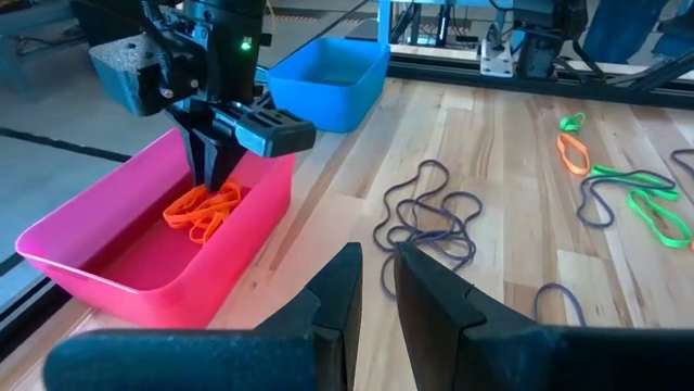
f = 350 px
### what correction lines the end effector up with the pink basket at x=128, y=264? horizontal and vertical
19.6 cm to the left and 9.6 cm down

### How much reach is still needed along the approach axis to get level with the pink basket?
~15.8 cm

